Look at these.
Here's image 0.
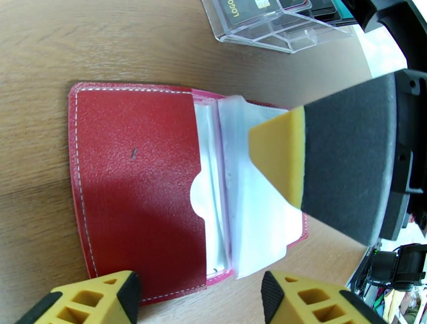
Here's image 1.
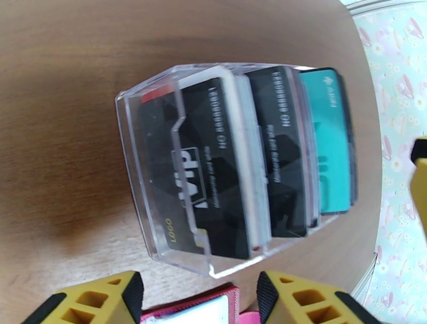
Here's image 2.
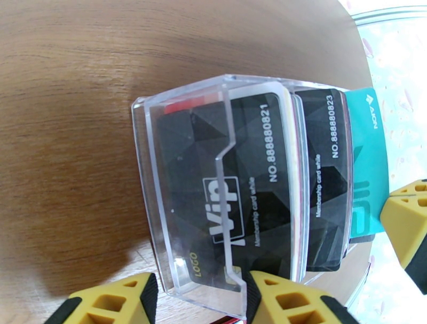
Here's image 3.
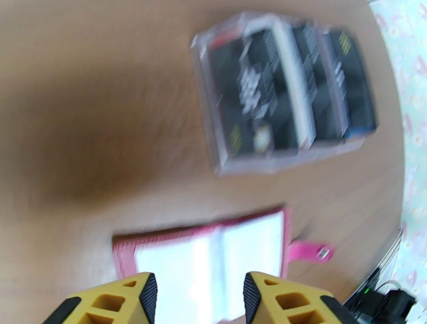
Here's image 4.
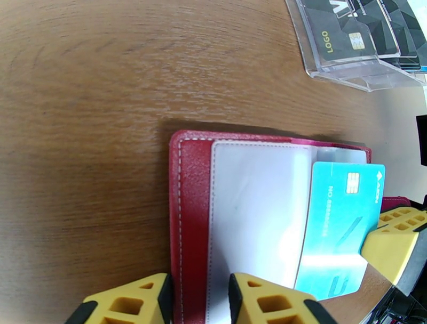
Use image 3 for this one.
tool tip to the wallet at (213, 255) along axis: 6 cm
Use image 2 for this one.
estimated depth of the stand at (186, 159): 9 cm
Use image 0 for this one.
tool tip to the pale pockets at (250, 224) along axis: 3 cm
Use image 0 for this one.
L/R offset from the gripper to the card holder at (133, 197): 3 cm left
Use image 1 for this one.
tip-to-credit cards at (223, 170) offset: 1 cm right, then 4 cm up, then 3 cm forward
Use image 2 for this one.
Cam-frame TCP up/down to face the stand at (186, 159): up
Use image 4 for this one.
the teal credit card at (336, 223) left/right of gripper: right
